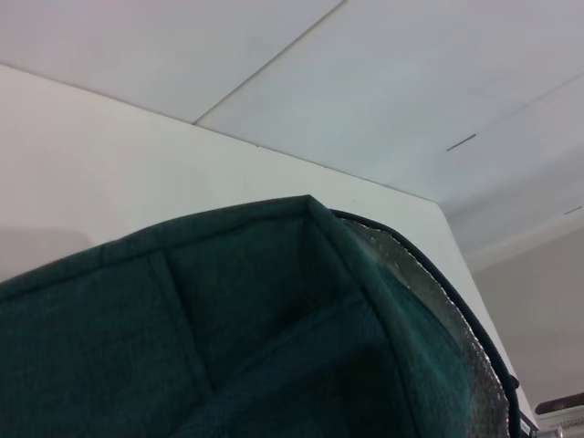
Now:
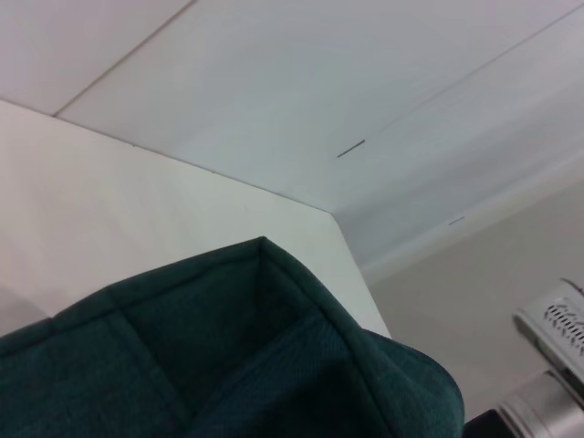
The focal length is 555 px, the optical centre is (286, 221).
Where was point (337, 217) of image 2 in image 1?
[443, 208]
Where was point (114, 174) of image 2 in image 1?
[241, 173]
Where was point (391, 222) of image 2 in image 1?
[499, 212]
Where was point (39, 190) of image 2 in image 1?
[183, 190]
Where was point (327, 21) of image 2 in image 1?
[443, 31]
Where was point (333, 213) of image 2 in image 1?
[440, 203]
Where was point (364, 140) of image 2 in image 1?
[475, 135]
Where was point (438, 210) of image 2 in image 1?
[552, 200]
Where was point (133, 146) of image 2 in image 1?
[256, 146]
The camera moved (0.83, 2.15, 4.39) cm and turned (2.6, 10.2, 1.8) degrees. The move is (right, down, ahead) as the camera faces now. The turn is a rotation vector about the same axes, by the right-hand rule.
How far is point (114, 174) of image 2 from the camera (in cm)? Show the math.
Same point in image 1: (241, 173)
Lens distortion: small
Without the rotation = (241, 173) rotated by (-2.6, -10.2, -1.8) degrees = (138, 200)
Disparity in y = 200 - 174 = 26 px
Pixels from centre = 200 - 221 = -21 px
Depth = (focal length · move down - pixels from centre · move ahead) / disparity = (555 · 2.15 - (-21) · 4.39) / 26 = (1193.25 - (-92.19)) / 26 = 1285.44 / 26 = 49.4 cm
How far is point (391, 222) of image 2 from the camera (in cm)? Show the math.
Same point in image 1: (499, 212)
Lens distortion: small
Without the rotation = (499, 212) rotated by (-2.6, -10.2, -1.8) degrees = (392, 232)
Disparity in y = 232 - 222 = 10 px
Pixels from centre = 232 - 221 = 11 px
Depth = (focal length · move down - pixels from centre · move ahead) / disparity = (555 · 2.15 - 11 · 4.39) / 10 = (1193.25 - 48.29) / 10 = 1144.96 / 10 = 114.5 cm
